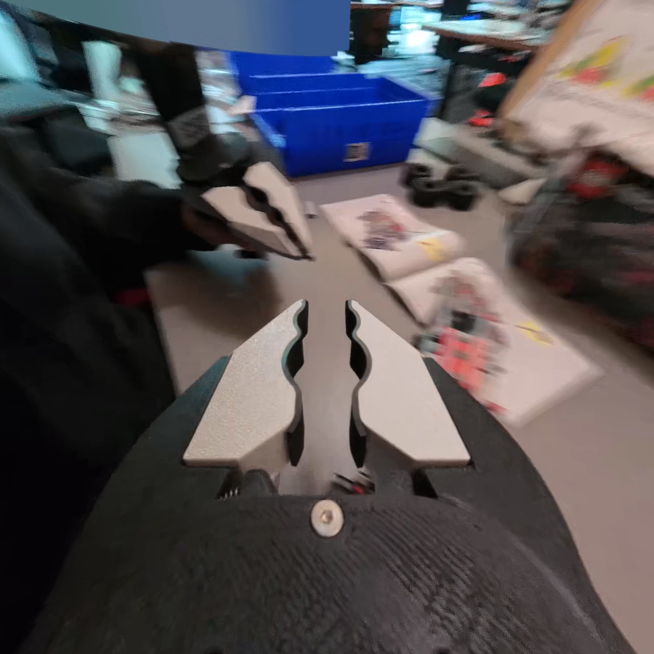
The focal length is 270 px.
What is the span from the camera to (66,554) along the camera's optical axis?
0.509 feet

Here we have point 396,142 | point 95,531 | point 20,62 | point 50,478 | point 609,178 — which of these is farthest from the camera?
point 20,62

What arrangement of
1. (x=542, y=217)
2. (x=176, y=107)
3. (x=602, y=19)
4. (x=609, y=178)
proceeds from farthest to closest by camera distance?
(x=602, y=19), (x=542, y=217), (x=609, y=178), (x=176, y=107)

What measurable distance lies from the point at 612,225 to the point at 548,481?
258mm

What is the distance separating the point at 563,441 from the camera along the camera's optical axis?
0.764 ft

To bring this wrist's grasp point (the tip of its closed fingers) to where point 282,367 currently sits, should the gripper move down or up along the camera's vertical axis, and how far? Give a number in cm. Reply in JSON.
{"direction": "down", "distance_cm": 2.7}

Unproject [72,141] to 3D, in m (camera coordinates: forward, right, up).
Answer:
(0.988, -0.917, 0.669)

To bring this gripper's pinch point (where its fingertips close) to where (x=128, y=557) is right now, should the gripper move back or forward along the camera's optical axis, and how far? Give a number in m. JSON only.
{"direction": "back", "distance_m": 0.105}

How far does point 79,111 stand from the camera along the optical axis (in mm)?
969

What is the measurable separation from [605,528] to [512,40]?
6.819 feet

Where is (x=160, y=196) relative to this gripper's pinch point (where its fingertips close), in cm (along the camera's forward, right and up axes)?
(14.3, -18.0, 12.7)

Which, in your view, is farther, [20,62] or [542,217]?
[20,62]

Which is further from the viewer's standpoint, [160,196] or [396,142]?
[396,142]

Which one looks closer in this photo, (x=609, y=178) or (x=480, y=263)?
(x=609, y=178)

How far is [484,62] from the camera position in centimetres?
159.2

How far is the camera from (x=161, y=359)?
26.5 cm

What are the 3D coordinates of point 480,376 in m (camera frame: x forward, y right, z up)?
(0.170, 0.095, -0.031)

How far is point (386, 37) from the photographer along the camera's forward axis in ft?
9.67

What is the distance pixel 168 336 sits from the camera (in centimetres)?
27.7

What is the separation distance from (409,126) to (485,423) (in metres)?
0.60

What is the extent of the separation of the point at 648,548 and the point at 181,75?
473mm

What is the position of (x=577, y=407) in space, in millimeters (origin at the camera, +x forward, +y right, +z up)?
(253, 231, -74)

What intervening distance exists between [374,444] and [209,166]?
0.27 metres

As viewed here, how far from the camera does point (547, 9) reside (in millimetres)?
1537

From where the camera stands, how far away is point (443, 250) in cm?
36.1

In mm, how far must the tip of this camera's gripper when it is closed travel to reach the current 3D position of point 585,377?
290

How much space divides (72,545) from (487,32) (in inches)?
95.86
